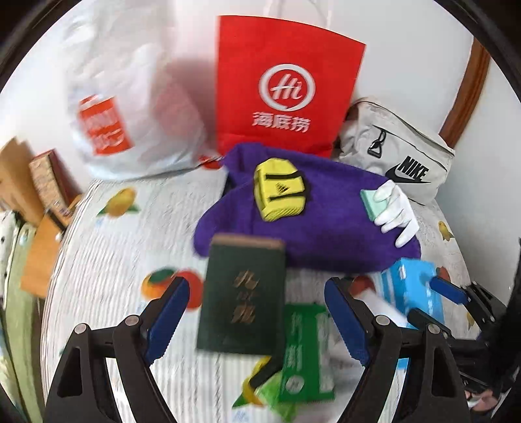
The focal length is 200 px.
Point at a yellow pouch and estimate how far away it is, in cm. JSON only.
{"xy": [280, 190], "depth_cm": 30.7}
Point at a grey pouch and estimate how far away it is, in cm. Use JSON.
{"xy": [403, 162], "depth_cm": 33.2}
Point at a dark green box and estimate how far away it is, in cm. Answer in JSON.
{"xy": [242, 293], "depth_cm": 17.4}
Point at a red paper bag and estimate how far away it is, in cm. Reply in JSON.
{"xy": [286, 88], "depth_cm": 25.8}
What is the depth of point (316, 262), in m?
0.247
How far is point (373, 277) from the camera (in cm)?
26.6
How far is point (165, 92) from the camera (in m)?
0.208
